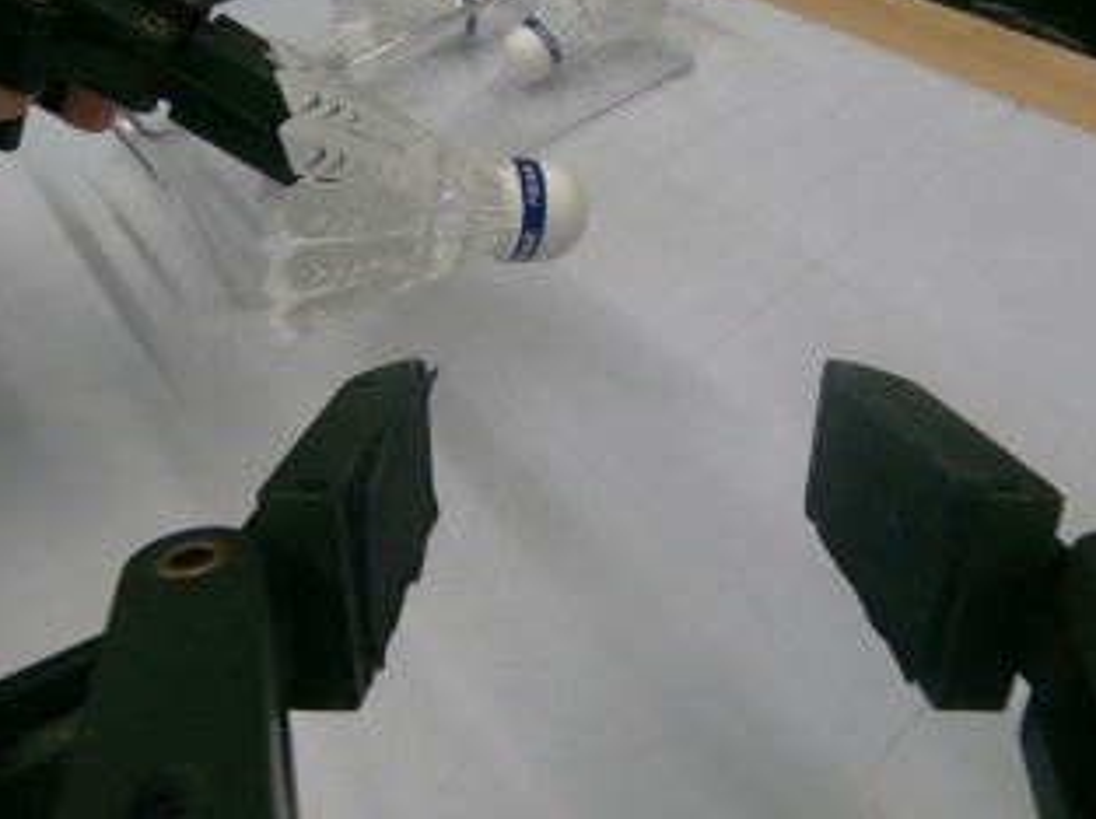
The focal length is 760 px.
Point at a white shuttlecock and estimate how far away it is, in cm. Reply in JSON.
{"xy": [397, 211], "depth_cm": 16.3}
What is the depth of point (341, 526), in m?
0.071
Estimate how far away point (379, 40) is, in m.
0.395
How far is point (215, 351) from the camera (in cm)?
28.1
